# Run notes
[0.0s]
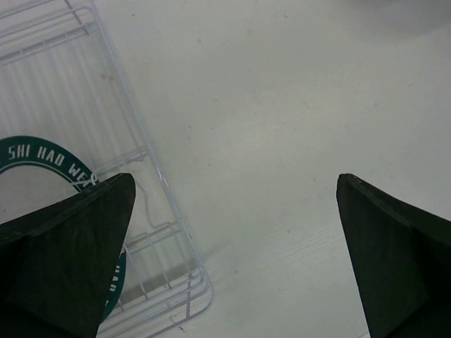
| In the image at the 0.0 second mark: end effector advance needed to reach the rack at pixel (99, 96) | 25.5 centimetres |
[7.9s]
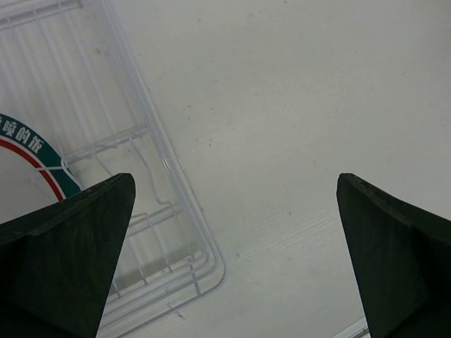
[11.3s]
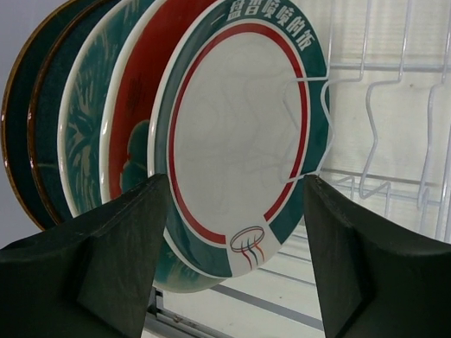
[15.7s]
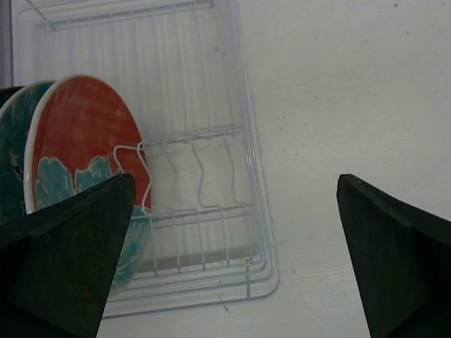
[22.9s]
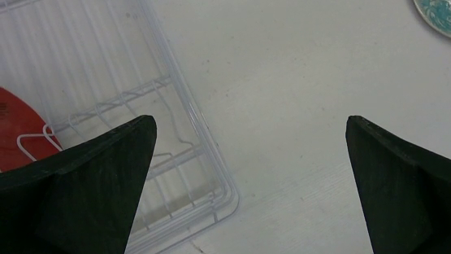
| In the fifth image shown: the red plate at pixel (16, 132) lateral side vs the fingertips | Left |
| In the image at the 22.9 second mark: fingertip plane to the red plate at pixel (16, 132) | 9.8 centimetres |
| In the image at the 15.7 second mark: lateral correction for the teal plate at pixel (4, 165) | Left by 18.2 centimetres |
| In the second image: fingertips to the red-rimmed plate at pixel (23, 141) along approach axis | 13.3 centimetres |
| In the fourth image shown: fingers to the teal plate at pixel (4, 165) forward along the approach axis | 6.8 centimetres |
